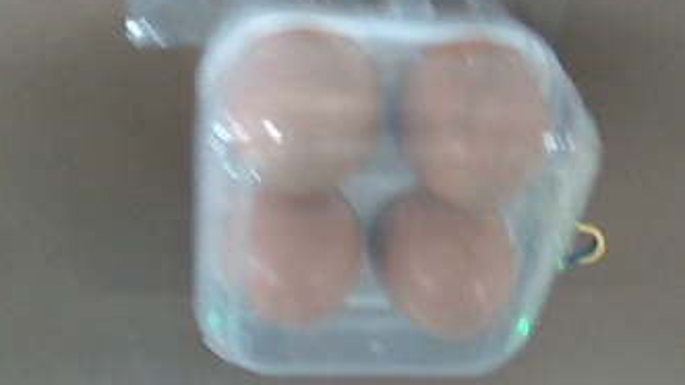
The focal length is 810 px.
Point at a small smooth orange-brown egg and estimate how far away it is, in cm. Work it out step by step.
Position in the image: (474, 102)
Opposite edges: (477, 42), (477, 203)
Span in pixels = 203 - 42 = 161 px
Physical span ≈ 4.6 cm
Depth = focal length * physical span / span in pixels = 810 * 4.6 / 161 = 23.1 cm
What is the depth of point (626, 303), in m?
0.316
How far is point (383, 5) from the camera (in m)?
0.241
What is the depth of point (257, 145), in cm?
22.0
